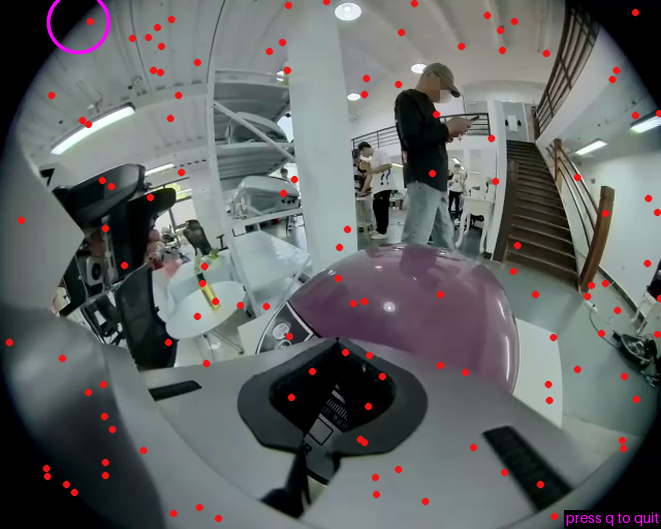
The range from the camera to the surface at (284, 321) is 15.1 centimeters.
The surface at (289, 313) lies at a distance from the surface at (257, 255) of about 149.1 centimeters.
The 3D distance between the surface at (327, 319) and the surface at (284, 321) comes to 4.9 centimeters.
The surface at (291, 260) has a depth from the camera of 124.6 centimeters.
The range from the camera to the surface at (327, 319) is 13.7 centimeters.
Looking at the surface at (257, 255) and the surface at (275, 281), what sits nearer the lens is the surface at (275, 281).
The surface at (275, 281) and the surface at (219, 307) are 40.3 centimeters apart.
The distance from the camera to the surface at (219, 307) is 65.7 centimeters.
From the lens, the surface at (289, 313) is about 15.9 centimeters away.
